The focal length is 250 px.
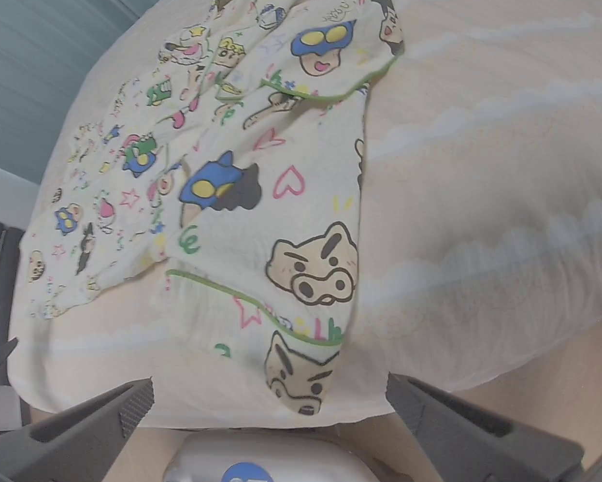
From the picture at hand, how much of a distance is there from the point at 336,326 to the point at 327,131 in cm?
10.6

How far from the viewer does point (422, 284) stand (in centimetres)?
11.6

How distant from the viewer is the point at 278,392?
11.0 cm

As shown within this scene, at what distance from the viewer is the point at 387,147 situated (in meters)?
0.139

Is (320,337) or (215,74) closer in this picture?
(320,337)

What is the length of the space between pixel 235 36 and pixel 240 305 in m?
0.284

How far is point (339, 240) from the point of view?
12.4cm

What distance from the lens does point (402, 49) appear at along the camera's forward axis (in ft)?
0.527

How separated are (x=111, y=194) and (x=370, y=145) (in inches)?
10.97

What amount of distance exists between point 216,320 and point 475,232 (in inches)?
5.62

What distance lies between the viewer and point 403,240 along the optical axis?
0.123 metres

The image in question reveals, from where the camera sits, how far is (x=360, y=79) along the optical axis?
151 millimetres

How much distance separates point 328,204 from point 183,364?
14.1 cm

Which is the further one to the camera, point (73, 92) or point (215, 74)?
point (73, 92)

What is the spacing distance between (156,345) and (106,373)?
9.4 centimetres

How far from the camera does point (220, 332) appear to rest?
0.416ft

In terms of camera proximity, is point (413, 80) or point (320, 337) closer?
point (320, 337)

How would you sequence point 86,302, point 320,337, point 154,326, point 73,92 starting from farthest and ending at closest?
point 73,92 > point 86,302 > point 154,326 > point 320,337

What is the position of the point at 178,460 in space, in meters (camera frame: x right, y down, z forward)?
(-0.199, 0.379, 0.302)

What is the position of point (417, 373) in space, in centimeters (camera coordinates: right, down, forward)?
(6.2, 6.6, 11.4)

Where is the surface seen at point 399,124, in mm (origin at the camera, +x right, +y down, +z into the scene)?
(60, -70, 142)

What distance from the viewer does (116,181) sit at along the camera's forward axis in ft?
0.795

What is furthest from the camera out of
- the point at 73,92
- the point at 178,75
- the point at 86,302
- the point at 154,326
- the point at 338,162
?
the point at 73,92
